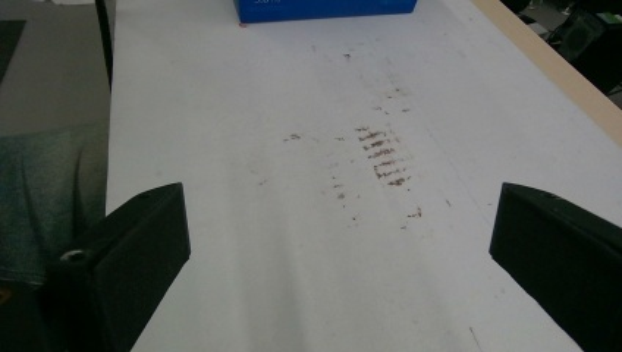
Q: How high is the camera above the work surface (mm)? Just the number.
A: 231
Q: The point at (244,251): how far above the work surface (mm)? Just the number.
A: 0
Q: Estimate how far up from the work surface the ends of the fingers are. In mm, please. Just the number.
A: 134
